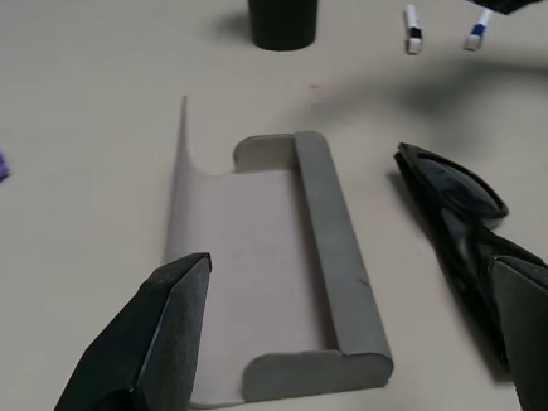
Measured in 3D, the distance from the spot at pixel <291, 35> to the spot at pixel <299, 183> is 19.6 cm.
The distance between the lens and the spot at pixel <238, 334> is 21.2 cm.
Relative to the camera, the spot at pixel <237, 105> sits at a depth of 37.0 cm.
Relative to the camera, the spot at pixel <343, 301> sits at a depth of 19.4 cm.
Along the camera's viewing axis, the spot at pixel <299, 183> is 29.0 cm out.
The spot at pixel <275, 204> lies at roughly 27.8 cm from the camera.
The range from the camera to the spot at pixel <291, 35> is 43.3 cm.
